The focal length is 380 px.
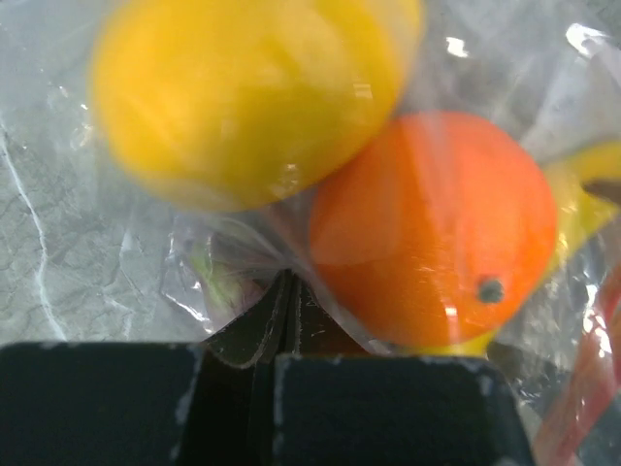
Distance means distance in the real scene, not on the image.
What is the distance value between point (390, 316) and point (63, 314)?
0.439 feet

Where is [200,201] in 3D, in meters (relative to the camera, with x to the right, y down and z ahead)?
(-0.040, -0.013, 0.141)

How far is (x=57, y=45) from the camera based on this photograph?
0.121 meters

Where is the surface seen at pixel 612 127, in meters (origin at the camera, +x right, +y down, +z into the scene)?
(0.132, -0.047, 0.163)

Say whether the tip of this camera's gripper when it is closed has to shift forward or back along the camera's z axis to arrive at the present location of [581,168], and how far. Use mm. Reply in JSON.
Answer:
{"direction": "forward", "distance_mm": 19}

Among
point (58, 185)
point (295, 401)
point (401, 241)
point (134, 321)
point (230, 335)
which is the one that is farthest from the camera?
point (134, 321)

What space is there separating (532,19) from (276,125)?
11.0 centimetres

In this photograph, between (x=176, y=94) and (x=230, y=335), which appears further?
(x=176, y=94)

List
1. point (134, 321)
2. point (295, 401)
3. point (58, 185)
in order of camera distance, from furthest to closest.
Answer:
point (134, 321) → point (58, 185) → point (295, 401)

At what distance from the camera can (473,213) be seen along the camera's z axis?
10.9cm

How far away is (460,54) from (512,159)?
0.056m

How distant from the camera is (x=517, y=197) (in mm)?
113

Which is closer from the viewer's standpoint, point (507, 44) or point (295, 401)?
point (295, 401)

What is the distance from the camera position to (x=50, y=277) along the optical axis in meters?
0.150

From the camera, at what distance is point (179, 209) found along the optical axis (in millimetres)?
146

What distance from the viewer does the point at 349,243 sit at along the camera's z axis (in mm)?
117

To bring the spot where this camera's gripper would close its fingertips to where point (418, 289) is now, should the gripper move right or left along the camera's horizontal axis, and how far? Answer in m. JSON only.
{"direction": "right", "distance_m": 0.038}

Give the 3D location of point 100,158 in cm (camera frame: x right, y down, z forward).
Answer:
(-7.5, -2.8, 13.6)

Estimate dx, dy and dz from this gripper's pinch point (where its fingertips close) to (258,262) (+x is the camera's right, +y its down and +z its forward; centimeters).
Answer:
(-1.5, -0.7, 0.4)

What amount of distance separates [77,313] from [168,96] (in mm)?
100

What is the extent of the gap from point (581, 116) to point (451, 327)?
4.66 inches

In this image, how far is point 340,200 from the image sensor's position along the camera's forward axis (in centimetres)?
12.0

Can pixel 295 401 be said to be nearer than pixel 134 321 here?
Yes

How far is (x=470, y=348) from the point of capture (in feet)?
0.393

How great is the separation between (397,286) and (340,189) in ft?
0.114

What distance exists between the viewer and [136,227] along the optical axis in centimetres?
14.8

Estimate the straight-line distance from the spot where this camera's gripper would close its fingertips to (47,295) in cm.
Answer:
10.1
